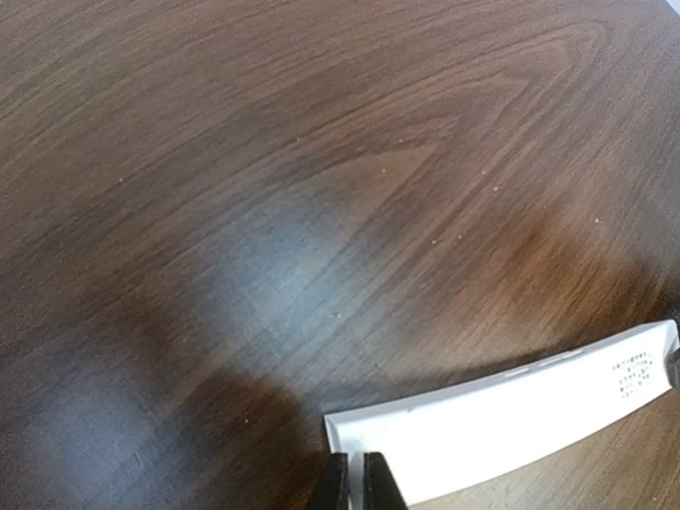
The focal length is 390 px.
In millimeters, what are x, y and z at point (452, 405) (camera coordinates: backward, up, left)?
(-102, -43, -32)

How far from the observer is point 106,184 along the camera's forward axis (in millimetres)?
127

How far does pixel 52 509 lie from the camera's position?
9.2cm

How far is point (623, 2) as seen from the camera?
0.819 ft

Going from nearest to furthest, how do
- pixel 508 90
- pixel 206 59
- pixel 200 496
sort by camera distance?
pixel 200 496
pixel 206 59
pixel 508 90

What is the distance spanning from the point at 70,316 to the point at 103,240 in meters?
0.03

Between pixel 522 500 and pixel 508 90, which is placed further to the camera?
pixel 508 90

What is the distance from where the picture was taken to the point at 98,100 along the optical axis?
13.6 cm

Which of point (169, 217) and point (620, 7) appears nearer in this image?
point (169, 217)

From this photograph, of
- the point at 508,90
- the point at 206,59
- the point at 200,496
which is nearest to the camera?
the point at 200,496

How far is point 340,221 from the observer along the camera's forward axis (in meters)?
0.14

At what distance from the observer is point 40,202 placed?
0.12 m

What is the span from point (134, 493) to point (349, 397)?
0.08 meters

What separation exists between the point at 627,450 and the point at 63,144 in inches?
10.98

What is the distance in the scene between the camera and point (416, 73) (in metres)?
0.16

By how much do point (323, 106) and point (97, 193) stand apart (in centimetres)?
9.4

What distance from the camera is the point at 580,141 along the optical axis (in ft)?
0.57

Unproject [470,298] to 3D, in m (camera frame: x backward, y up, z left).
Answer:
(-0.138, -0.016, -0.048)

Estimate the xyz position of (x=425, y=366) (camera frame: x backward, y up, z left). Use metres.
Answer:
(-0.128, -0.038, -0.029)

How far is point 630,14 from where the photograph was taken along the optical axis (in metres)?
0.24

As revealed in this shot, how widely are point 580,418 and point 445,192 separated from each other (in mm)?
98

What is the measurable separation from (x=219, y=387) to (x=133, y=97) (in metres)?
0.12

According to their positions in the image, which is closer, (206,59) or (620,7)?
(206,59)
